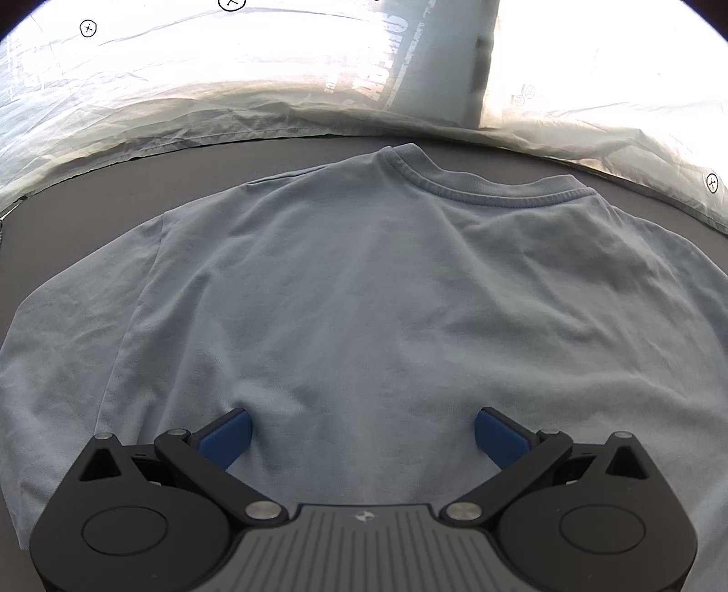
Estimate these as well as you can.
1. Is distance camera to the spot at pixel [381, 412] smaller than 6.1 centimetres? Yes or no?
no
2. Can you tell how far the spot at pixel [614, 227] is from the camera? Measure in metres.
0.204 metres
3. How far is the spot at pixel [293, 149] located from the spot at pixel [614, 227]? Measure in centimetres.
28.2 centimetres
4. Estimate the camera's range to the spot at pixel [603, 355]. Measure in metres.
0.162 metres
